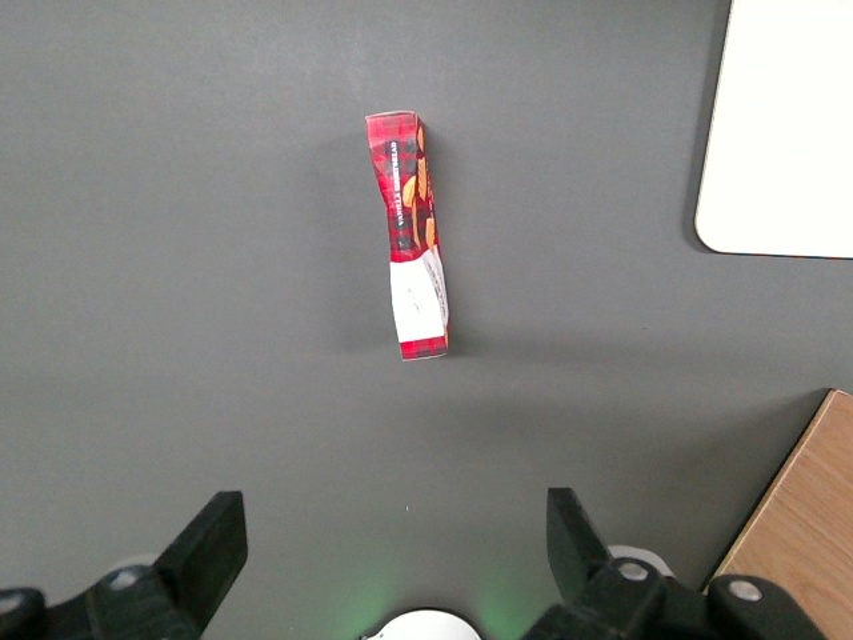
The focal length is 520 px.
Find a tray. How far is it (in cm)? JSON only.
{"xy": [787, 147], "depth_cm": 50.8}
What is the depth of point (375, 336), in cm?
57.2
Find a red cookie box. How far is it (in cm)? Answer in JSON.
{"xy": [415, 238], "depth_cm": 45.9}
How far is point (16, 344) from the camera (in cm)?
58.5
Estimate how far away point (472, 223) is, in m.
0.538
